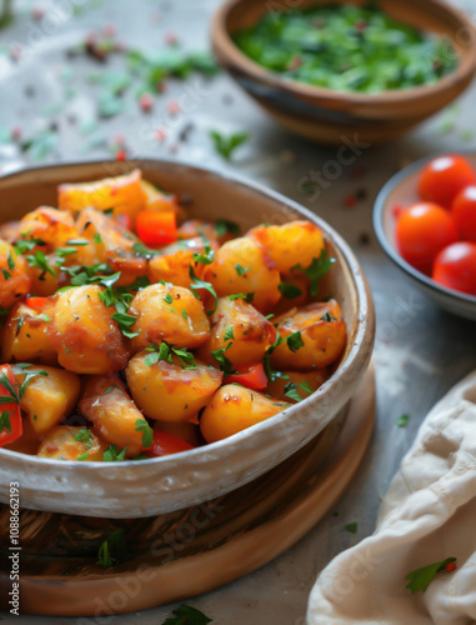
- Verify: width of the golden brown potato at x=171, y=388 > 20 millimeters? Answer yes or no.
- Yes
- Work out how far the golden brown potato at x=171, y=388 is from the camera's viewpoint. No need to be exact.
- 43 centimeters
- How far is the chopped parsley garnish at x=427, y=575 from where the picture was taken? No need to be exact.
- 44 centimeters
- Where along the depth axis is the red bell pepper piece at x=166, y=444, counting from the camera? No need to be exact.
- 44 centimeters
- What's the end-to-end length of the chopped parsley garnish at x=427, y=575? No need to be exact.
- 2 centimeters
